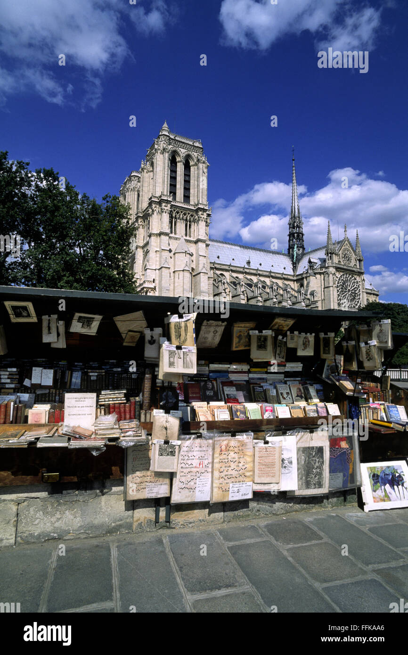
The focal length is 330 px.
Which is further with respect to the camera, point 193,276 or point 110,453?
point 193,276

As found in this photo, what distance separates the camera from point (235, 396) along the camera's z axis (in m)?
5.89

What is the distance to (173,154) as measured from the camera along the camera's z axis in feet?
188

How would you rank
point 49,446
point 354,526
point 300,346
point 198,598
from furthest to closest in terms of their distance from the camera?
point 300,346
point 354,526
point 49,446
point 198,598

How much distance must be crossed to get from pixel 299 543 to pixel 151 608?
2276 millimetres

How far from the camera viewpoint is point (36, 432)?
14.8 feet

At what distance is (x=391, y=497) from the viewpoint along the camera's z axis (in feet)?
19.0

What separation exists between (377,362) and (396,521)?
2.79 m

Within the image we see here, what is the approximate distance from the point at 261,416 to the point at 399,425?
8.80ft

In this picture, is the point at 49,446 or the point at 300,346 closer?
the point at 49,446

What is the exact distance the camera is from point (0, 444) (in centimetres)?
403

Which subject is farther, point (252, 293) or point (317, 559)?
point (252, 293)

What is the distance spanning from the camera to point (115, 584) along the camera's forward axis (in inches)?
141

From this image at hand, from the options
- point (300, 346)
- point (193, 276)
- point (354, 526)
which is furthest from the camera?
point (193, 276)

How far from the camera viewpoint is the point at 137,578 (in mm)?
3682

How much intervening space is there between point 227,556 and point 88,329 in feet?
12.1

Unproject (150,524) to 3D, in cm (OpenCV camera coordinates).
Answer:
(-80, 293, 487)

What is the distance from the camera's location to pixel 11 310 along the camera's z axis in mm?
4543

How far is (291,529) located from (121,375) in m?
3.56

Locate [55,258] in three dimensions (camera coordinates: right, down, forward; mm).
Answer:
(-10178, -4726, 22406)

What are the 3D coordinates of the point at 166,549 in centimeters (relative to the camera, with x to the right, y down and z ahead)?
(-51, 295, 436)

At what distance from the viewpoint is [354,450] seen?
19.0ft

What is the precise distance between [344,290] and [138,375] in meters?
74.1
